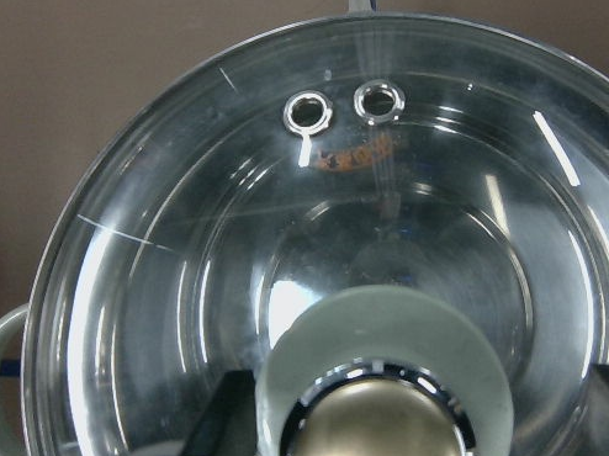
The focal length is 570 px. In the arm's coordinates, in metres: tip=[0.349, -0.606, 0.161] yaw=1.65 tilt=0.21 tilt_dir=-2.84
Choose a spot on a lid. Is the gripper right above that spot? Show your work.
Lid: pixel (374, 118)
Where the gripper would land: (417, 381)
Gap right in the image ≈ -0.013 m
Gap up in the image ≈ 0.082 m
Image right, in the arm's axes = (cos(yaw), sin(yaw)) = (cos(1.65), sin(1.65)) = (-0.079, 0.997)
Image up, in the arm's axes = (-sin(yaw), cos(yaw)) = (-0.997, -0.079)
Move = gap right * image right + gap up * image up = -0.013 * (-0.079, 0.997) + 0.082 * (-0.997, -0.079) = (-0.081, -0.019) m
Goal = tip + move = (0.349, -0.606) + (-0.081, -0.019) = (0.268, -0.625) m
Distance to move = sqrt((-0.081)^2 + (-0.019)^2) = 0.083 m
Lined up (within 0.02 m)? 0.083 >= 0.02, so no
